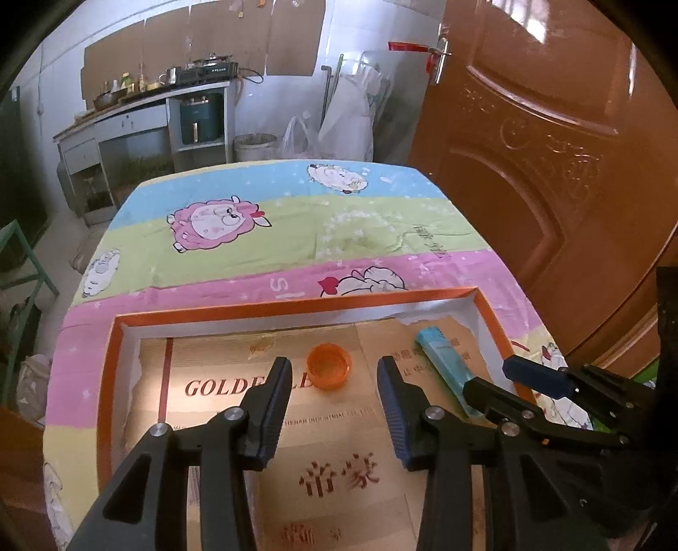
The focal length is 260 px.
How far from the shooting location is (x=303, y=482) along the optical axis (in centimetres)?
12.3

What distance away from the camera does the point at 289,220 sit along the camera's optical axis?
0.931 ft

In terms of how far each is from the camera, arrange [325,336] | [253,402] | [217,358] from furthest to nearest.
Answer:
[325,336] → [217,358] → [253,402]

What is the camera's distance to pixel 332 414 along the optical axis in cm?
15.4

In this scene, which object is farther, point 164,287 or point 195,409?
point 164,287

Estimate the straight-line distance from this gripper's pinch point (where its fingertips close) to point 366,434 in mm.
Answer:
58

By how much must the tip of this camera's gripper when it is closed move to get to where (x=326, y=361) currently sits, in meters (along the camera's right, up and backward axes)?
(-0.007, -0.009, -0.043)

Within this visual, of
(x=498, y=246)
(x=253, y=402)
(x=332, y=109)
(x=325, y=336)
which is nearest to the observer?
(x=253, y=402)

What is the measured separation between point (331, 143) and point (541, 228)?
107.4 cm

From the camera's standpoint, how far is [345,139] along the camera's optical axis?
110.3 centimetres

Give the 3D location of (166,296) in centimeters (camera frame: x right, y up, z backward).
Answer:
(-15.1, 0.0, -19.6)

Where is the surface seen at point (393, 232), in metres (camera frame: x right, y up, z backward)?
(0.066, 0.075, -0.297)

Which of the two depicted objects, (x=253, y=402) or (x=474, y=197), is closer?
(x=253, y=402)

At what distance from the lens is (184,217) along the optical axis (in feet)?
0.888

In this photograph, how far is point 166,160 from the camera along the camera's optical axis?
3.973 ft

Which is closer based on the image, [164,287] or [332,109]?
[164,287]

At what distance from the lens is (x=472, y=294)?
8.25 inches

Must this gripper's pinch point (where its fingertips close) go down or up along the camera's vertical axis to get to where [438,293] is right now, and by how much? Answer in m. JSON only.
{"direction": "up", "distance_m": 0.037}

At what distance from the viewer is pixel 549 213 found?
0.391m

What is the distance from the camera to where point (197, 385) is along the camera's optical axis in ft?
0.499

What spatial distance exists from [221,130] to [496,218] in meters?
1.410

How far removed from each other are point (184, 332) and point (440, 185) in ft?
2.628

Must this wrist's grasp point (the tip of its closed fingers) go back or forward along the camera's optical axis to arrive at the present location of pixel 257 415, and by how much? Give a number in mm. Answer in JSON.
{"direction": "back", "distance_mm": 52}

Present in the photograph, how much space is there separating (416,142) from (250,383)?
92.9cm

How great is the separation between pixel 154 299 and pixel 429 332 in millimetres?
237

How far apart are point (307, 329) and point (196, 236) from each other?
169 mm

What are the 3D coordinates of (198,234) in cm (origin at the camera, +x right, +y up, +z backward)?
(-15.3, 6.8, -25.3)
